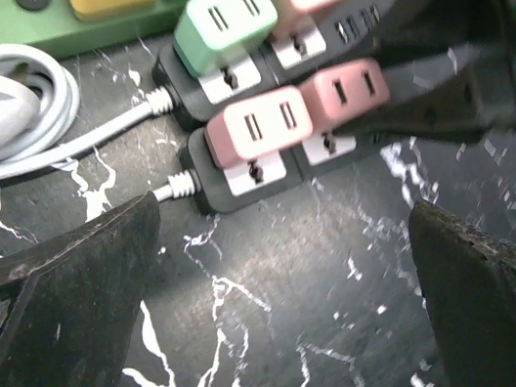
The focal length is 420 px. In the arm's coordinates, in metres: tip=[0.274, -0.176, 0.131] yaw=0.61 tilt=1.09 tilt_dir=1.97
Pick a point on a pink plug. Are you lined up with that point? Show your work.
Pink plug: at (345, 89)
Going straight down, the gripper lands at: (219, 214)
Error right in the image ~ 0.047 m
Error up in the image ~ 0.061 m
Image right, in the arm's axes = (cos(yaw), sin(yaw)) = (cos(0.61), sin(0.61)) = (0.820, 0.573)
Image up, in the arm's axes = (-sin(yaw), cos(yaw)) = (-0.573, 0.820)
Move = error right * image right + error up * image up = 0.047 * (0.820, 0.573) + 0.061 * (-0.573, 0.820) = (0.004, 0.077) m
New position = tip + move = (0.274, -0.176) + (0.004, 0.077) = (0.278, -0.099) m
Length of the move = sqrt(0.004**2 + 0.077**2) = 0.077 m
Lined up (within 0.02 m)? 0.077 >= 0.02, so no
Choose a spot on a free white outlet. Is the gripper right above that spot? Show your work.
Free white outlet: at (236, 78)
Going straight down, the gripper lands at: (219, 214)
Error right in the image ~ 0.004 m
Error up in the image ~ 0.076 m
Image right, in the arm's axes = (cos(yaw), sin(yaw)) = (cos(0.61), sin(0.61)) = (0.820, 0.573)
Image up, in the arm's axes = (-sin(yaw), cos(yaw)) = (-0.573, 0.820)
Move = error right * image right + error up * image up = 0.004 * (0.820, 0.573) + 0.076 * (-0.573, 0.820) = (-0.040, 0.065) m
New position = tip + move = (0.274, -0.176) + (-0.040, 0.065) = (0.234, -0.111) m
Length of the move = sqrt((-0.040)**2 + 0.065**2) = 0.076 m
Lined up (within 0.02 m)? 0.076 >= 0.02, so no
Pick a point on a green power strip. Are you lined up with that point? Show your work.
Green power strip: at (49, 29)
Going straight down, the gripper lands at: (219, 214)
Error right in the image ~ -0.091 m
Error up in the image ~ 0.088 m
Image right, in the arm's axes = (cos(yaw), sin(yaw)) = (cos(0.61), sin(0.61)) = (0.820, 0.573)
Image up, in the arm's axes = (-sin(yaw), cos(yaw)) = (-0.573, 0.820)
Move = error right * image right + error up * image up = -0.091 * (0.820, 0.573) + 0.088 * (-0.573, 0.820) = (-0.125, 0.020) m
New position = tip + move = (0.274, -0.176) + (-0.125, 0.020) = (0.149, -0.156) m
Length of the move = sqrt((-0.125)**2 + 0.020**2) = 0.127 m
Lined up (within 0.02 m)? 0.127 >= 0.02, so no
